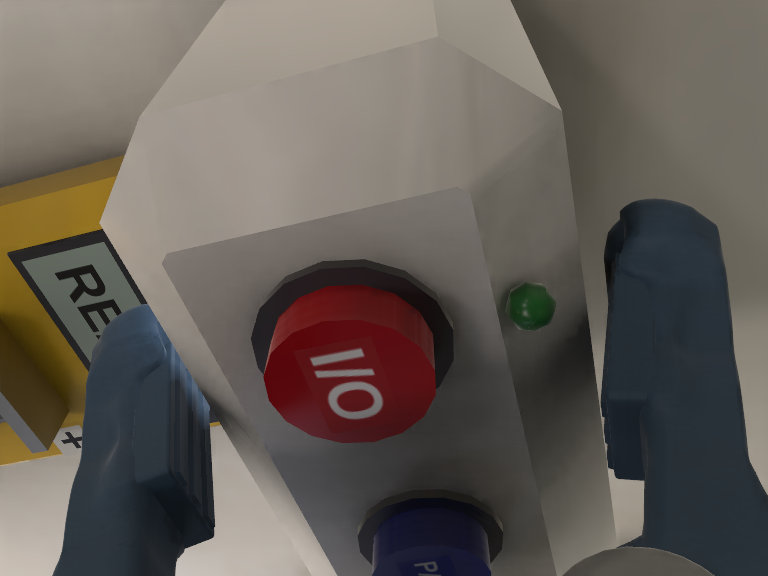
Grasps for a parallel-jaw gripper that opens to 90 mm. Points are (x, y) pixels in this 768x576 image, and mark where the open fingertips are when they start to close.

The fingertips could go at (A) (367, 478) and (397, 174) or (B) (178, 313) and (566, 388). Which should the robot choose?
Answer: A

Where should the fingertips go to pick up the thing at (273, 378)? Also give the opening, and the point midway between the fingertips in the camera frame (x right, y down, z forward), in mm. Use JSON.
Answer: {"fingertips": [[327, 230], [374, 444]], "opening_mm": 35, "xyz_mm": [-4, 8, 85]}

